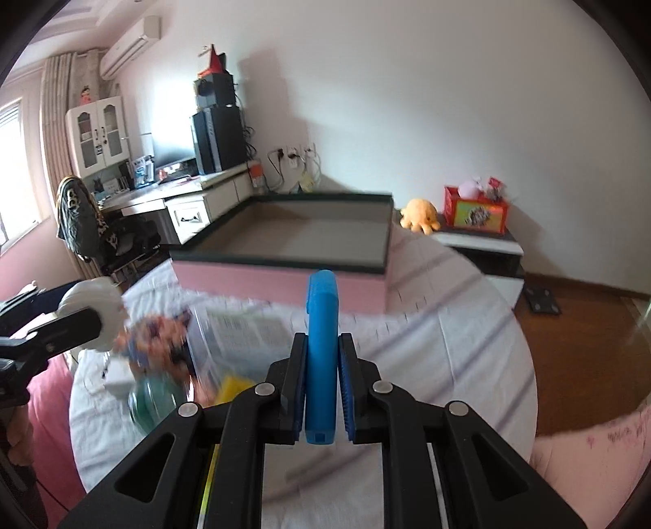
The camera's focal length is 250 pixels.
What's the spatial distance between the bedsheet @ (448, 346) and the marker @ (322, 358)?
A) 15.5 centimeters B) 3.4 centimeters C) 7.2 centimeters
A
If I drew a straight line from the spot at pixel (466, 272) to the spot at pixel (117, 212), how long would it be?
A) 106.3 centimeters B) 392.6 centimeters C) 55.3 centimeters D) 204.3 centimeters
D
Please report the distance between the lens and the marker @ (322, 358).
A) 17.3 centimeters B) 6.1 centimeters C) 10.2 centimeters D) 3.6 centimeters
C
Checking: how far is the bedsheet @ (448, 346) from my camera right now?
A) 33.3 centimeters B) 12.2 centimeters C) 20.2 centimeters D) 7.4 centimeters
C
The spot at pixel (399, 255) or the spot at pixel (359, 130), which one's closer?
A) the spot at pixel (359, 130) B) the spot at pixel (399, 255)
B
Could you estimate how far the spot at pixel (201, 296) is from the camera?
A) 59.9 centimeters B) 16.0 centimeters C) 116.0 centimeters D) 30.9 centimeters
D
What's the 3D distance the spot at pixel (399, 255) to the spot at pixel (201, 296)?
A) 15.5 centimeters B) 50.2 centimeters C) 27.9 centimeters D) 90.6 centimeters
C
